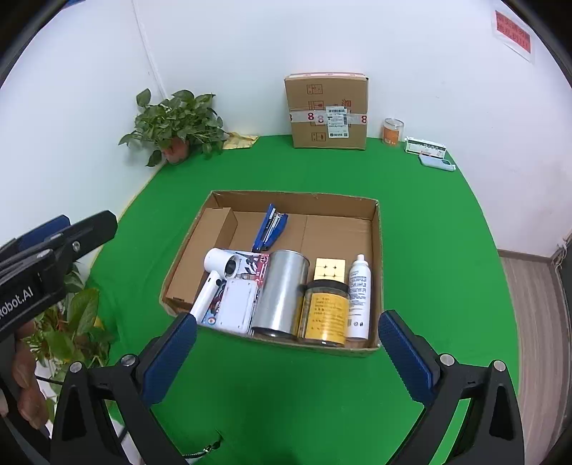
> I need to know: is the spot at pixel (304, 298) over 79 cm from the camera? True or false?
false
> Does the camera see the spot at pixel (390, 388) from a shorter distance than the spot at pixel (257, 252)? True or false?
true
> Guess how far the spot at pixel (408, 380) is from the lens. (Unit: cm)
7 cm
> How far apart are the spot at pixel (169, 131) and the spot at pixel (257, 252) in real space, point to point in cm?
78 cm
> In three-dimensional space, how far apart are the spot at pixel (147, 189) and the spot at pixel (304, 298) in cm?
98 cm
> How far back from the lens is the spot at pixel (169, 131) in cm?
84 cm
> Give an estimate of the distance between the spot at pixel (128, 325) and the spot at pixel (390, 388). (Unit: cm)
70 cm
